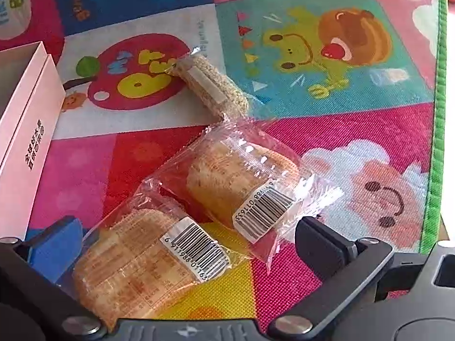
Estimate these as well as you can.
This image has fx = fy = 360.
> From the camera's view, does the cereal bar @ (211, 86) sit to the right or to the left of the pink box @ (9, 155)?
right
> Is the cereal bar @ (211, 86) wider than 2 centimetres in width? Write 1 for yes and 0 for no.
1
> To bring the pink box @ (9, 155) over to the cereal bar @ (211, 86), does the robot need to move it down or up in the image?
up
